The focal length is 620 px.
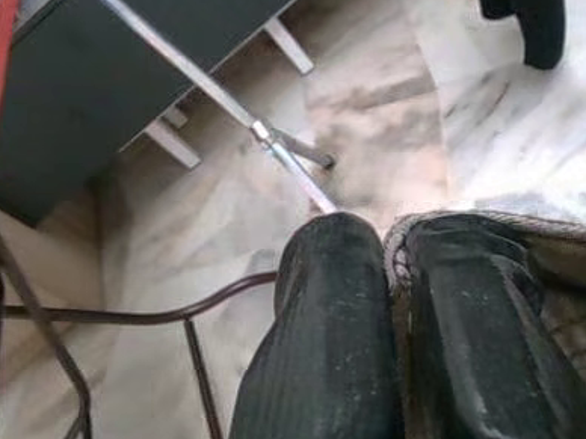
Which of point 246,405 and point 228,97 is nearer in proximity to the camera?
point 246,405

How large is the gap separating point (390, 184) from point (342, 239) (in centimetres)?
105.7

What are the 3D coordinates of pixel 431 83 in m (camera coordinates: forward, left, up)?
(1.214, -0.284, 0.278)

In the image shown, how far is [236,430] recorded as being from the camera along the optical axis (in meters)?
0.064

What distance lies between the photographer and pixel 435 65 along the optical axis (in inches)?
48.60

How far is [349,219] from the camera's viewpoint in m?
0.087

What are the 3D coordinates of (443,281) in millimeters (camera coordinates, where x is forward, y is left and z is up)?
(69, -18, -7)

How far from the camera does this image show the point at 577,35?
104.3 cm

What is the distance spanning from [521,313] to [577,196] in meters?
0.906

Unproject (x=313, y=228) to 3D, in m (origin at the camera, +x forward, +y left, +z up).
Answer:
(0.087, -0.003, -0.001)

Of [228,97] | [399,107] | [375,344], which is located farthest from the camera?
[399,107]

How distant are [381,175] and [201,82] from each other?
0.429 m

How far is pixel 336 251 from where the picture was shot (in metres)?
0.077

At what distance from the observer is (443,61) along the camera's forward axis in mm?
1230

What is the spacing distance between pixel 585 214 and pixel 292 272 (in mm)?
882

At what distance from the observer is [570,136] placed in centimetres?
93.8

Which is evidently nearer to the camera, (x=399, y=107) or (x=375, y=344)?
(x=375, y=344)

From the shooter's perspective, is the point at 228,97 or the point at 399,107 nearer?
the point at 228,97

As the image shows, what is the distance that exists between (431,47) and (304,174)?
0.553 m

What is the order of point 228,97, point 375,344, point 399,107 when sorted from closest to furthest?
point 375,344 → point 228,97 → point 399,107

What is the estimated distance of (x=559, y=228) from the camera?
3.71 inches

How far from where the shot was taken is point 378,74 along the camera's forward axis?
52.58 inches
